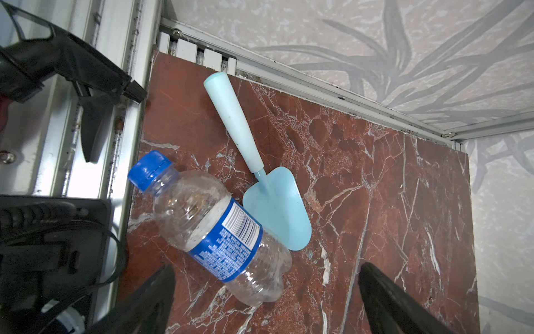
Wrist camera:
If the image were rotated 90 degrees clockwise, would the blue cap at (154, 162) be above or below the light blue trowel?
above
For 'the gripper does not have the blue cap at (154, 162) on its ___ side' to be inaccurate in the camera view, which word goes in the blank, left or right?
left
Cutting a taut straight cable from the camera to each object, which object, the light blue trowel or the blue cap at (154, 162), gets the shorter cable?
the blue cap
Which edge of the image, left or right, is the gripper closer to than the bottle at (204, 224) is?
right
